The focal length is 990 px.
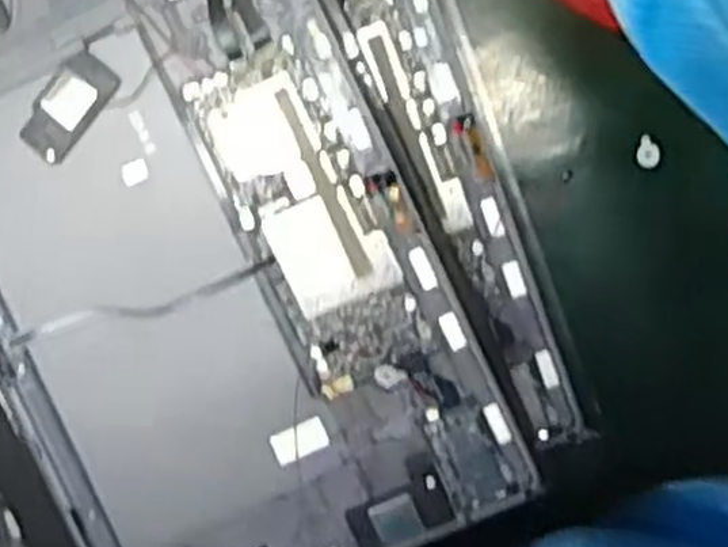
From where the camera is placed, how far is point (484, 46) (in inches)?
16.93

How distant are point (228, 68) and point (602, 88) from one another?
0.17 metres

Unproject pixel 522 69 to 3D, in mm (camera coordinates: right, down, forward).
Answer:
(69, -89, 432)

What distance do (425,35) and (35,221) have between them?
0.16m

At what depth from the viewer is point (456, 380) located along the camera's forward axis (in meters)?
0.36

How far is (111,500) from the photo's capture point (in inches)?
14.80

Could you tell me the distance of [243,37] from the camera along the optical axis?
0.35 meters

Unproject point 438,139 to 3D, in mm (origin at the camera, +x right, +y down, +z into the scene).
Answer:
(28, -51, 378)

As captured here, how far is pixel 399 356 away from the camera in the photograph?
0.36 meters

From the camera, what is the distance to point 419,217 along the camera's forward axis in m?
0.35

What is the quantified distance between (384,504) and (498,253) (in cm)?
10.3

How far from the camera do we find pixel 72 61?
0.35 metres

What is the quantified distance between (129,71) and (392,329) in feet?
0.44

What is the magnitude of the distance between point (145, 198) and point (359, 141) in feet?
0.27

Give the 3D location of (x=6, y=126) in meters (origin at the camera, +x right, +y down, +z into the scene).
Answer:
(-0.132, -0.054, 0.354)

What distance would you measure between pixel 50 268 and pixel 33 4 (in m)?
0.10

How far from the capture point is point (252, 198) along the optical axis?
14.04 inches

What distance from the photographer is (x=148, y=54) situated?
35.0cm
